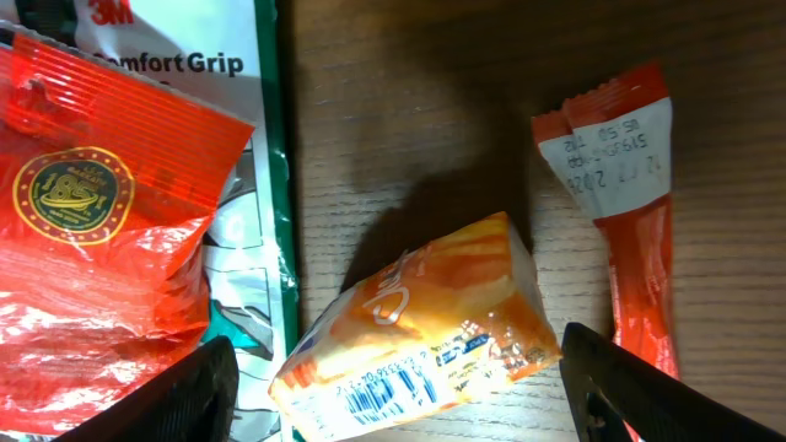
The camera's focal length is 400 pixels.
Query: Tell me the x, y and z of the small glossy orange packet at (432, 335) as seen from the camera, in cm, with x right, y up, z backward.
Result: [1.0, -2.7, -9.3]
